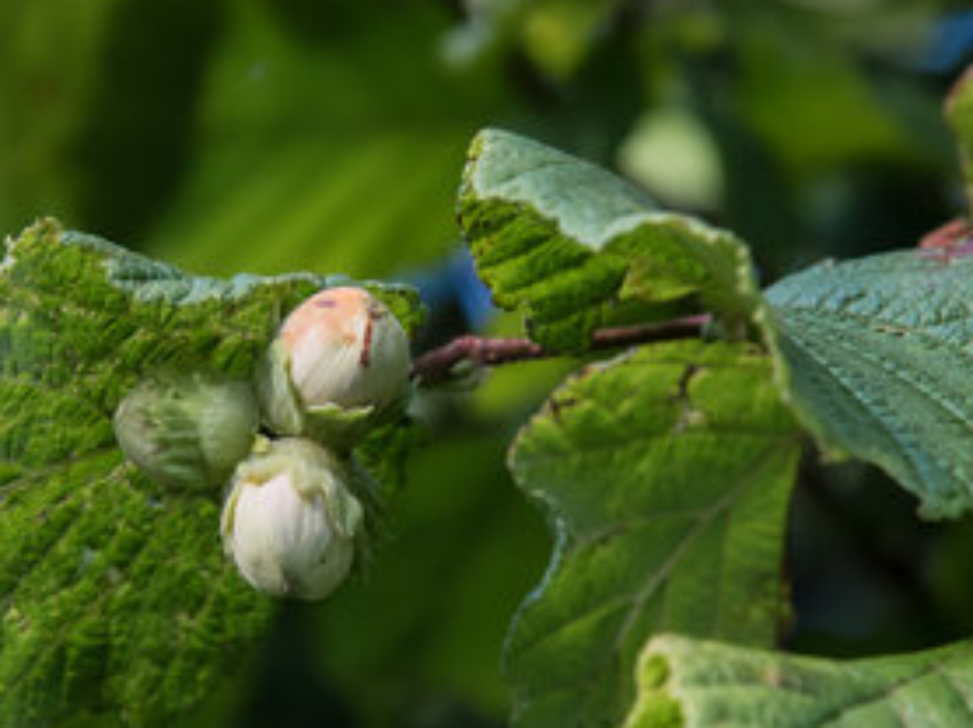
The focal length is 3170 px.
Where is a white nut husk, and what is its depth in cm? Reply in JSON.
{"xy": [292, 519], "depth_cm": 36.1}
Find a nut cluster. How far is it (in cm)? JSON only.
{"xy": [281, 439], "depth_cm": 37.1}
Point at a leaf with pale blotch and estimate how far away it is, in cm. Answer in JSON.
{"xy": [57, 502], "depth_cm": 37.7}
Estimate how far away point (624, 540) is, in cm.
38.8
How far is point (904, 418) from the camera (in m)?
0.350
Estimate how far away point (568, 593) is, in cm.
38.3
